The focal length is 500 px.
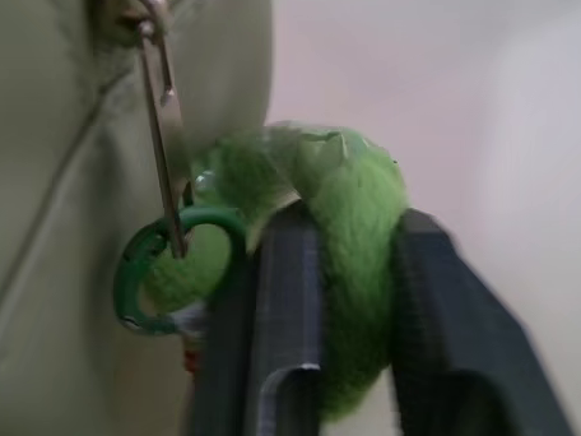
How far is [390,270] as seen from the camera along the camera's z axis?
73 mm

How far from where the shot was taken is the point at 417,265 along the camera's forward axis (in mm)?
68

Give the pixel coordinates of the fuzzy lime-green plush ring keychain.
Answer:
(335, 226)

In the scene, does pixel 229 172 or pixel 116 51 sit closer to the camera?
pixel 116 51

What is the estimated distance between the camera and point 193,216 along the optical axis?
0.084 m

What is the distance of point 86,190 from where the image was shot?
0.252ft

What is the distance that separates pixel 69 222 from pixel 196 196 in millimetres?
28

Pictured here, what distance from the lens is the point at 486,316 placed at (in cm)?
6.4

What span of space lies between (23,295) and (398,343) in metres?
0.053

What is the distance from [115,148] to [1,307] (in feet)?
0.093

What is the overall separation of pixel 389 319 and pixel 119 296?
0.144ft

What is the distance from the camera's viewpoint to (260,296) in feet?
0.214

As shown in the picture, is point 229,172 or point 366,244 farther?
point 229,172

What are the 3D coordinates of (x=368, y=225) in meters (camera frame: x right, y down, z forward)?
(0.011, 0.001, 0.074)

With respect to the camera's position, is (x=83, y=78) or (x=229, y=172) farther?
(x=229, y=172)

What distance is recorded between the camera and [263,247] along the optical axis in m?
0.073

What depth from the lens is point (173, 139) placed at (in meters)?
0.079

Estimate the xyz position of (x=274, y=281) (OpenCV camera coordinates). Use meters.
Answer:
(-0.002, 0.008, 0.067)
